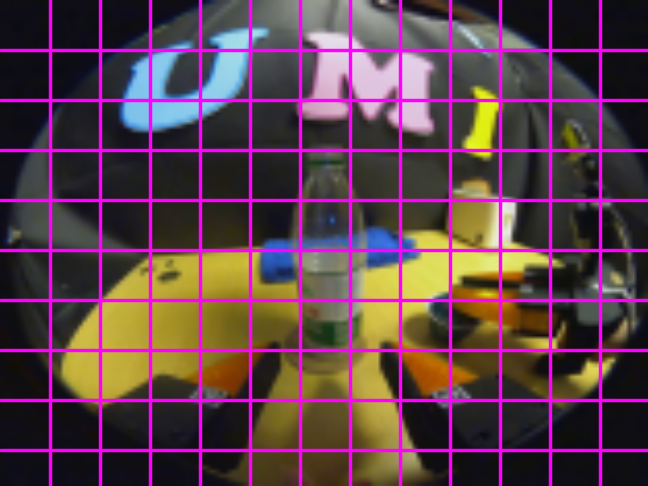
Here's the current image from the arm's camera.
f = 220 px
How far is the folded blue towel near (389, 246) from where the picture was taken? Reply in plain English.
Close to 0.467 m.

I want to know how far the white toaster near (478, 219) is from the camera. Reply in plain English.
About 0.504 m from the camera.

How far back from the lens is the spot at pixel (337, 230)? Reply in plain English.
That's 0.148 m.

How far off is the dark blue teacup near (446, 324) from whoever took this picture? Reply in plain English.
Close to 0.183 m.

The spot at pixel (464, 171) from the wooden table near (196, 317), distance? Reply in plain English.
roughly 0.785 m

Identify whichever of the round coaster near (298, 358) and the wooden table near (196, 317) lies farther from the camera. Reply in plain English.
It would be the wooden table.

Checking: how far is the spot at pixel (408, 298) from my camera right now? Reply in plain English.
Somewhere near 0.310 m.

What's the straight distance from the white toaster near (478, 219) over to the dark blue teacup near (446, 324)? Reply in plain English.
Close to 0.481 m.

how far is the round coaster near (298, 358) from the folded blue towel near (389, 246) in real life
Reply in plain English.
It comes to 0.342 m.

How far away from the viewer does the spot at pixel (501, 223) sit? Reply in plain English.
Roughly 0.448 m.

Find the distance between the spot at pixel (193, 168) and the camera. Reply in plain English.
Maybe 0.361 m.

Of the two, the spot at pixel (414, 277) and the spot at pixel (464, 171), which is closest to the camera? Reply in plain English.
The nearer one is the spot at pixel (414, 277).

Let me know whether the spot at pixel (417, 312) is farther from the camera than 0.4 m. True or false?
False

